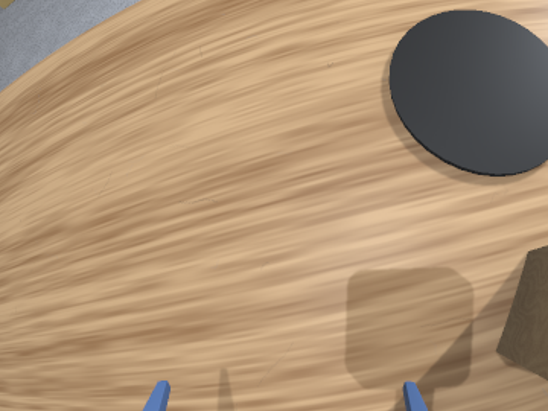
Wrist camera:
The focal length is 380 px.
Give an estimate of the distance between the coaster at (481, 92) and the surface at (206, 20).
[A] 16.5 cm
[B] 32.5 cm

A

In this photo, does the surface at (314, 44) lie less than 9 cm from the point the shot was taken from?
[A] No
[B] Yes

A

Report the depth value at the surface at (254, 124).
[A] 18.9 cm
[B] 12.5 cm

A

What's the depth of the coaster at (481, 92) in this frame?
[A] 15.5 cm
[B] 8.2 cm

A

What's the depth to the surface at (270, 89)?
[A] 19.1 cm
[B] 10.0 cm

A

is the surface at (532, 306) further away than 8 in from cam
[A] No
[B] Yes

A

